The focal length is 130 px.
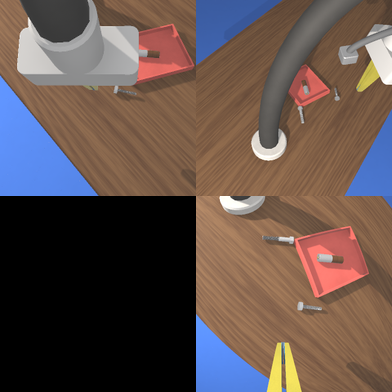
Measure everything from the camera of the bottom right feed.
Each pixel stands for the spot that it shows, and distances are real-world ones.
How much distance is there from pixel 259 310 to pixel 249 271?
6.8 cm

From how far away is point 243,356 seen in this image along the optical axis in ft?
0.69

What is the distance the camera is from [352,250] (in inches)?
9.69

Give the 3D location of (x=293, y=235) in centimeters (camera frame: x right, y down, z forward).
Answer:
(0.1, -10.7, 22.2)

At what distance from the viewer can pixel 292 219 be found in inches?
8.70

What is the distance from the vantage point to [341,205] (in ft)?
0.80

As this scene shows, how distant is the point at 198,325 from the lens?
987mm

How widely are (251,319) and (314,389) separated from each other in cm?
21.9

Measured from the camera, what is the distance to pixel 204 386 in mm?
988

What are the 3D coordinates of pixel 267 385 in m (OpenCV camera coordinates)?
(-0.267, 0.981, 1.144)

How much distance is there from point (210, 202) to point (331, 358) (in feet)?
1.37

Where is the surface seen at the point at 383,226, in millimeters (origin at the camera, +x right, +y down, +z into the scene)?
(257, -188, 275)

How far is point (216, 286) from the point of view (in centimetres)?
19.6

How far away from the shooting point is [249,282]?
0.21 m

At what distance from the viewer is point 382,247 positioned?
0.893 ft

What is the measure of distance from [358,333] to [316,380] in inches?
5.55
